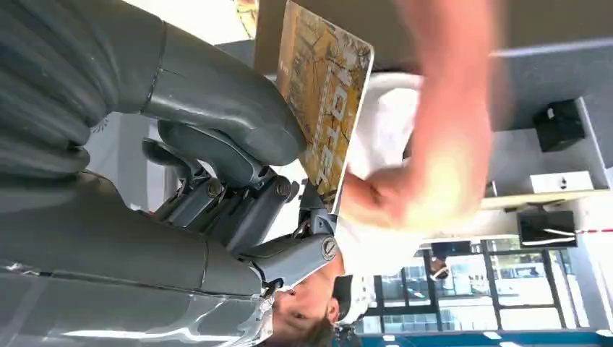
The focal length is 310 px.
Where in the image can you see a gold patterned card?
(325, 95)

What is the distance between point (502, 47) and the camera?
190 mm

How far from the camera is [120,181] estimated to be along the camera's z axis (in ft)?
4.02
